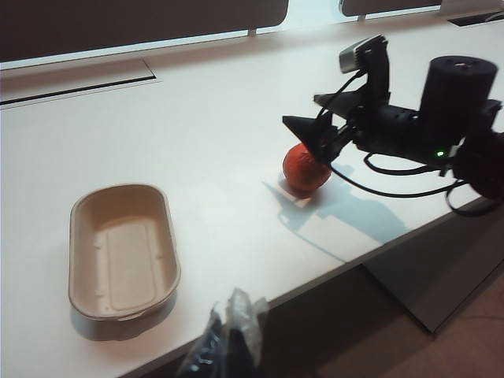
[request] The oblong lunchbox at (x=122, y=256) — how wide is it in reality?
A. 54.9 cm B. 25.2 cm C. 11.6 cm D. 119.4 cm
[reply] C
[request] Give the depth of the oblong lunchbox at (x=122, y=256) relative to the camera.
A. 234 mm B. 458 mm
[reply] B
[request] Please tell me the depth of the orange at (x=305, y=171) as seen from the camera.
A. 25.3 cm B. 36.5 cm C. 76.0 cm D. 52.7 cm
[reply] D
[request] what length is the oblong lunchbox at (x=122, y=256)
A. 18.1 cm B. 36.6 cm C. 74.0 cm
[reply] A
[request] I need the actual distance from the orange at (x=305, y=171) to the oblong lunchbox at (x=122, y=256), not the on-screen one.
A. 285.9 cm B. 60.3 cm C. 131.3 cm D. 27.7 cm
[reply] D
